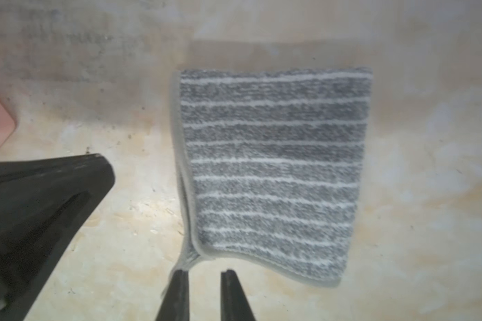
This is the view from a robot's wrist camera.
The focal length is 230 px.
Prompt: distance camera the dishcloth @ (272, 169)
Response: It's roughly 15.5 centimetres from the lens.

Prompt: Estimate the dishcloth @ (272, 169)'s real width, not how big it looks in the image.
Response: Best guess: 12.4 centimetres.

